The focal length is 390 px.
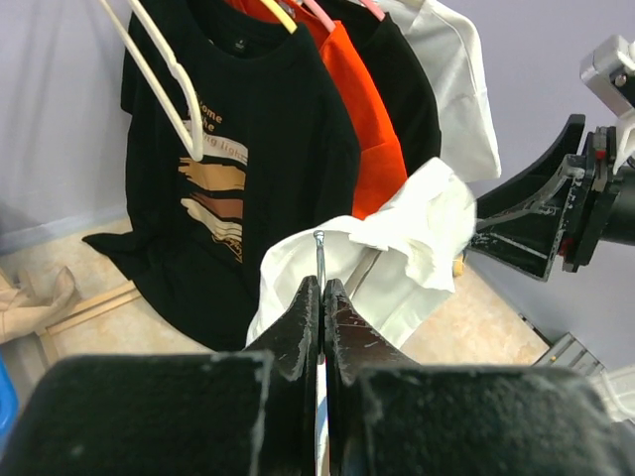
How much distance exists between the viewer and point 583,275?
758mm

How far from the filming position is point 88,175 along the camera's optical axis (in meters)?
0.747

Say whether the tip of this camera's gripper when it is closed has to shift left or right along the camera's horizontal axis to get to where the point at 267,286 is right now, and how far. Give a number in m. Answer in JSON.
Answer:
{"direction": "left", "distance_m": 0.030}

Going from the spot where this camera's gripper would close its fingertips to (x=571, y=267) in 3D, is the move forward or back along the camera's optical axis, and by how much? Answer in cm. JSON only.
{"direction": "forward", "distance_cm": 14.7}

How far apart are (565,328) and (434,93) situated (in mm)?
625

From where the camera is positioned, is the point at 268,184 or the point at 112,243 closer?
the point at 268,184

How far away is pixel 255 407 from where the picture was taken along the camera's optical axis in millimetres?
33

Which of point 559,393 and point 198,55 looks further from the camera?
point 198,55

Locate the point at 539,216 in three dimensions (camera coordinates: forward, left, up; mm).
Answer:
(284, -160, 16)

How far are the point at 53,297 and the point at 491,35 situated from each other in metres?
0.895

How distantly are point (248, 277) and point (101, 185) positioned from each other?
385mm

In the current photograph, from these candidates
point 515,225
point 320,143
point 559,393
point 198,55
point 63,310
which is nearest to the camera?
point 559,393

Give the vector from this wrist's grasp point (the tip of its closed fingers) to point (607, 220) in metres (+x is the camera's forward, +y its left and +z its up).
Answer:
(0.115, -0.196, 0.032)

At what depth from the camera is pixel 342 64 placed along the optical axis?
434 millimetres

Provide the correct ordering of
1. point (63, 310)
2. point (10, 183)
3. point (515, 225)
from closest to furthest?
1. point (515, 225)
2. point (63, 310)
3. point (10, 183)

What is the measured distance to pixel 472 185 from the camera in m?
0.895

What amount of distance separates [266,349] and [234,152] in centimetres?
51.6

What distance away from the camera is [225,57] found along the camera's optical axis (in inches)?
18.35

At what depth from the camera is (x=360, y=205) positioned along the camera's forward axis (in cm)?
54.1

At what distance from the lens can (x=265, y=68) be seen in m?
0.434

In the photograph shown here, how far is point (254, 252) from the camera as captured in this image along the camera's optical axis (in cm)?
60.1

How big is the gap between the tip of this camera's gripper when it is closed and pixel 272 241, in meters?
0.416

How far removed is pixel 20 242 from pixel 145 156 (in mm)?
324

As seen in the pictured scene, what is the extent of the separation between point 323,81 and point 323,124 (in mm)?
44

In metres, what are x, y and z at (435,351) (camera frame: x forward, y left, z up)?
(0.757, -0.220, -0.221)

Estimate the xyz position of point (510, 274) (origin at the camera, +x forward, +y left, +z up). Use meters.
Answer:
(0.871, -0.424, -0.080)
